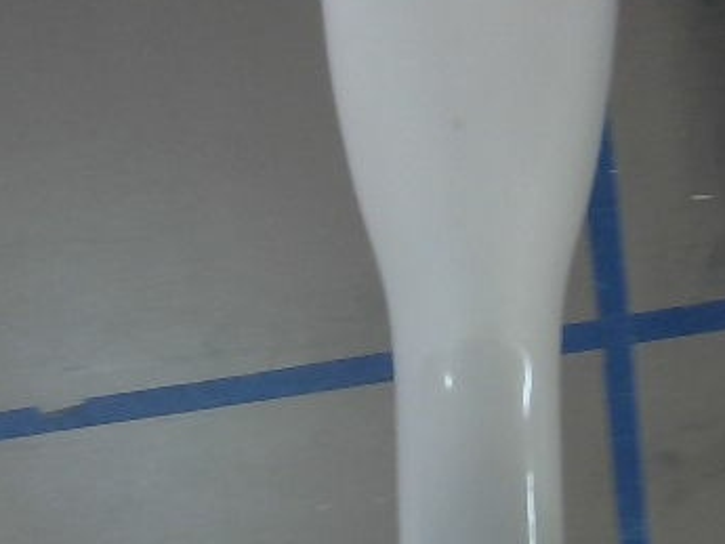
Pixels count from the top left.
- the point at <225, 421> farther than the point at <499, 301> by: 19 centimetres
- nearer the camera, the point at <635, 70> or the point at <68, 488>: the point at <635, 70>
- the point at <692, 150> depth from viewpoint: 29 centimetres
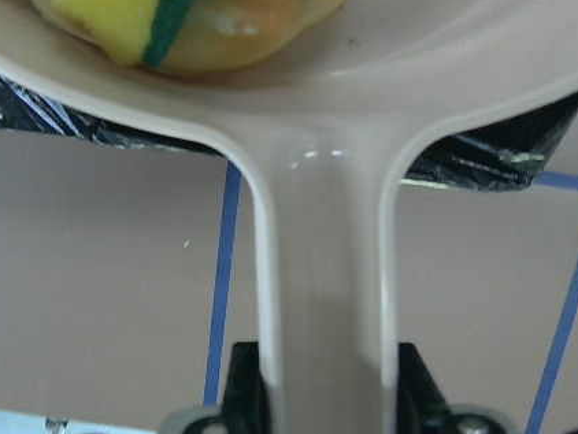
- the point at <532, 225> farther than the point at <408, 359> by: 28 centimetres
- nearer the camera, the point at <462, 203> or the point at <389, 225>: the point at <389, 225>
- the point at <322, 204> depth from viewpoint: 14 centimetres
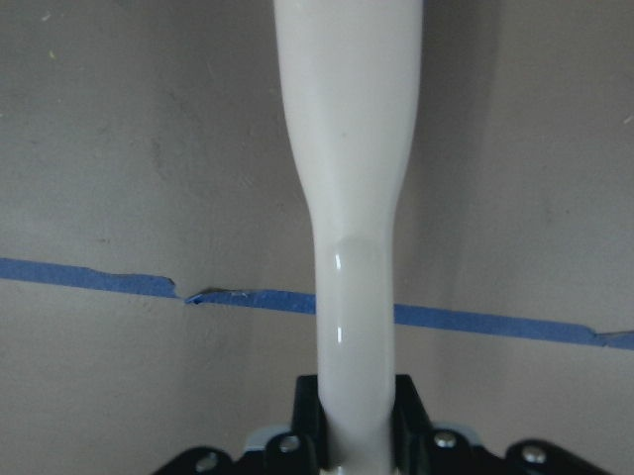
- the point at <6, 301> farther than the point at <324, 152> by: 8 centimetres
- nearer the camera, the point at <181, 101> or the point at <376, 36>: the point at <376, 36>
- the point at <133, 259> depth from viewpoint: 20 centimetres
